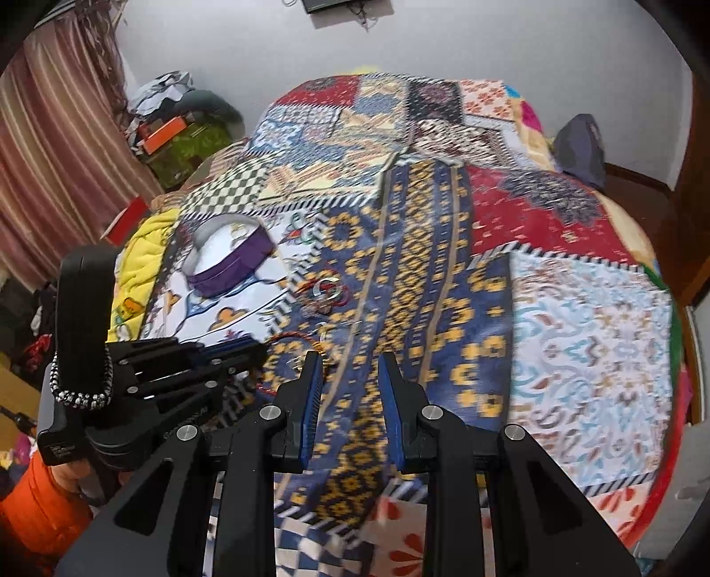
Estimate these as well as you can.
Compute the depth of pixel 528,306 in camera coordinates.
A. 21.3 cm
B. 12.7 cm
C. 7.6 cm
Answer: B
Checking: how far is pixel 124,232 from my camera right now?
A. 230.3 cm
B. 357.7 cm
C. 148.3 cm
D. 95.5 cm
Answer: D
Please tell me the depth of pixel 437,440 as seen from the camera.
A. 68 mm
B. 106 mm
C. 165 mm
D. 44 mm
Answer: A
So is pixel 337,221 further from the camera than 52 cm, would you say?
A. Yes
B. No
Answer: B
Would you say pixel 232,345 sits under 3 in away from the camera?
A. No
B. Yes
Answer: A
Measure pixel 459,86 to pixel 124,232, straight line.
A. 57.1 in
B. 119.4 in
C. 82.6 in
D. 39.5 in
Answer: A
